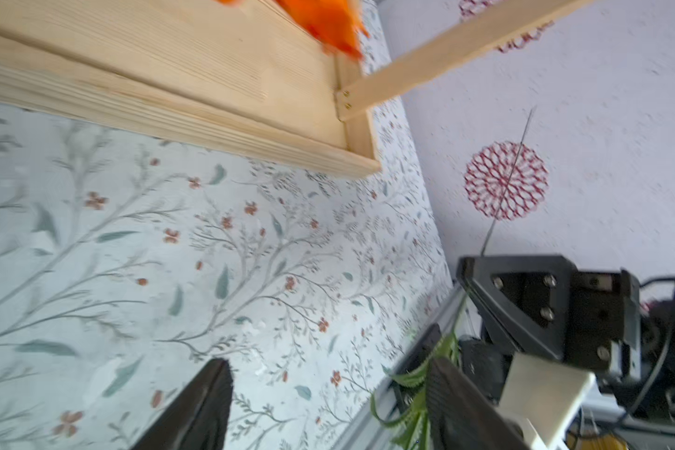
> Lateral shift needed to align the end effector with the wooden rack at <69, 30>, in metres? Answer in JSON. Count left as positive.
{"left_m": 0.211}
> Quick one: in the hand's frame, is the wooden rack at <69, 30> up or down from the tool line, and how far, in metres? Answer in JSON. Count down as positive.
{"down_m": -0.087}
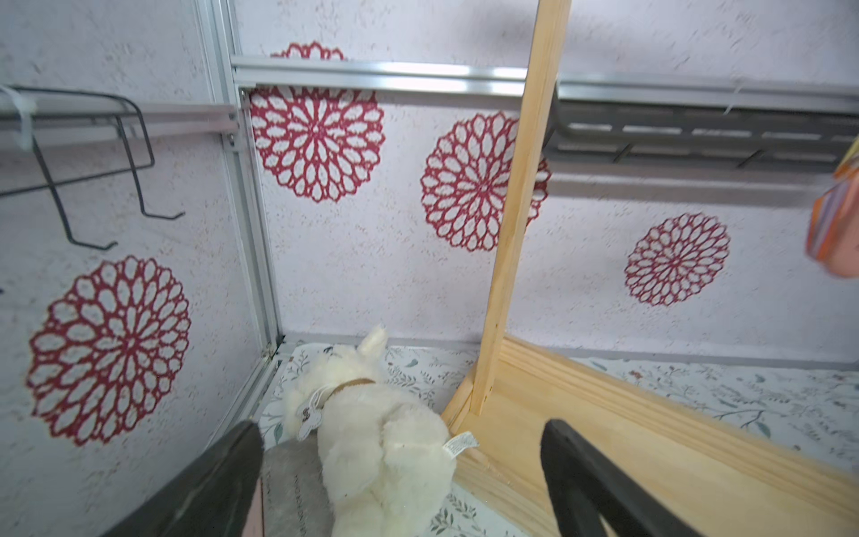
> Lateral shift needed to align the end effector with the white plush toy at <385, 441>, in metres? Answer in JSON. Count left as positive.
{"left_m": 0.021}
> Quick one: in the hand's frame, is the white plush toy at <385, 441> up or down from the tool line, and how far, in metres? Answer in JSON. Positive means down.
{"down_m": 0.171}
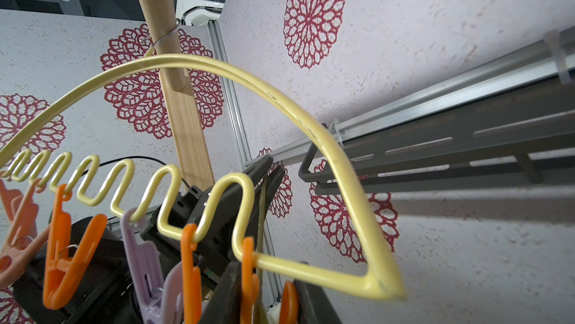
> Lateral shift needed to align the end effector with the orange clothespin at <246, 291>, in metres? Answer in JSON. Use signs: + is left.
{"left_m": 0.010}
